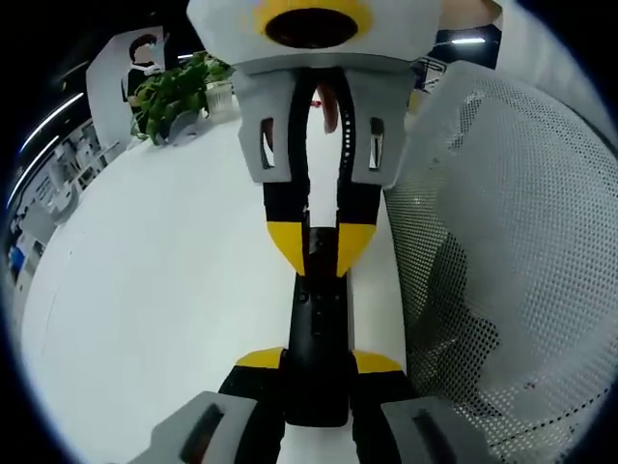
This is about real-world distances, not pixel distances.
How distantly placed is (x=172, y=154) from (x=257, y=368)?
53.6 centimetres

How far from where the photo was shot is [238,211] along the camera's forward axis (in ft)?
0.71

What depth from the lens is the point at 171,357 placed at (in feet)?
0.37

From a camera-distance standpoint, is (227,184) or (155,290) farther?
(227,184)

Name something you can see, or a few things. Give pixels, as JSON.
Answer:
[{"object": "mesh chair", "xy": [502, 242]}]

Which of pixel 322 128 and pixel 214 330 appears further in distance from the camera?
pixel 322 128

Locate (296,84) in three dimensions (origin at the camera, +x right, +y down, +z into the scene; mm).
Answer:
(-10, -75, 70)

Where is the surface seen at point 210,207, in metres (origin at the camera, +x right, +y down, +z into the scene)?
(-0.134, -0.051, 0.222)

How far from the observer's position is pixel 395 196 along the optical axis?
0.23 metres

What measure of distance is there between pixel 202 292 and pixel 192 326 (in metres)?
0.03

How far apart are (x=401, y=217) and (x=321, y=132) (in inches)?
10.84

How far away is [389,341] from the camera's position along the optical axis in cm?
12.6

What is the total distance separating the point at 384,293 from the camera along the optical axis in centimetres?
15.1

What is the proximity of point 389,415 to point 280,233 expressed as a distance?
10.3 cm

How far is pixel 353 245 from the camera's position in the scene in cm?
11.8

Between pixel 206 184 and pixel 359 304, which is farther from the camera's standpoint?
pixel 206 184

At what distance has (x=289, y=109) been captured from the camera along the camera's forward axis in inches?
3.05

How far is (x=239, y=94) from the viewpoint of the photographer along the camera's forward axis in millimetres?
71
